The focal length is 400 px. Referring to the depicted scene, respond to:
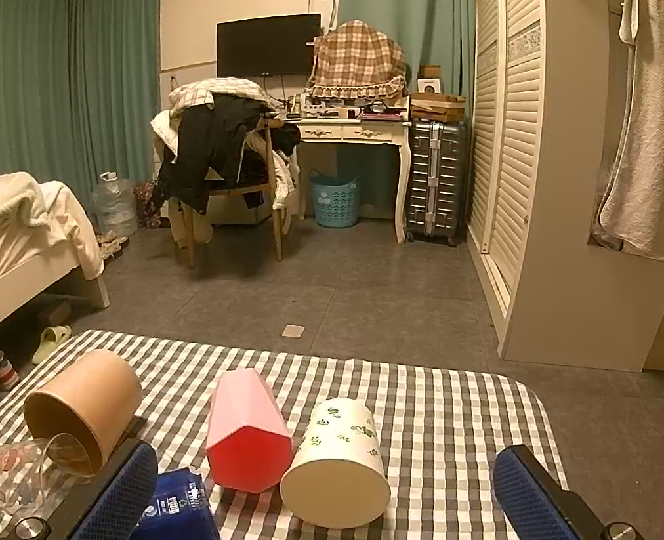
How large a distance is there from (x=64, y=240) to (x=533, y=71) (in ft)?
6.026

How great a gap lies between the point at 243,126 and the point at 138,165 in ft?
6.653

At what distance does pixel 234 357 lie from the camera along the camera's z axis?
0.437m

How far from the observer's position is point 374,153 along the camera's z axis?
8.371 ft

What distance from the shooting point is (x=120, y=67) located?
9.175 feet

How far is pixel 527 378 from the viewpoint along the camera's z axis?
3.916ft

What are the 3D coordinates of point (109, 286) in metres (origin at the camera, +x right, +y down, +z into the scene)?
(-1.129, 0.053, 1.844)

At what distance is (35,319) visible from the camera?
4.817 feet

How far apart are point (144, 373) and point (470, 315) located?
142.1 centimetres

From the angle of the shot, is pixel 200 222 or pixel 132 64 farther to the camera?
pixel 132 64

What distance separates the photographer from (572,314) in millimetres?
1164

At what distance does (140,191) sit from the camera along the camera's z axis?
2.685 meters

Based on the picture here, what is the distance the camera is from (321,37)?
7.700 feet

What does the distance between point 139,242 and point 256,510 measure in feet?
8.274

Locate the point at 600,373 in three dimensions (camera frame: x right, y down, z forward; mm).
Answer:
(974, 339, 1194)

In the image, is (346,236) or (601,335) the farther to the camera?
(346,236)

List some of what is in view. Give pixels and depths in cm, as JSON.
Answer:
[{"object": "pink cup", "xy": [246, 435], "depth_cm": 25.4}, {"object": "white cup", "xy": [338, 464], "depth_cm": 22.5}, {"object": "blue cup", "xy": [177, 527], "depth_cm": 18.2}]

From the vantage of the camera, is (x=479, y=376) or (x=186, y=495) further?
(x=479, y=376)
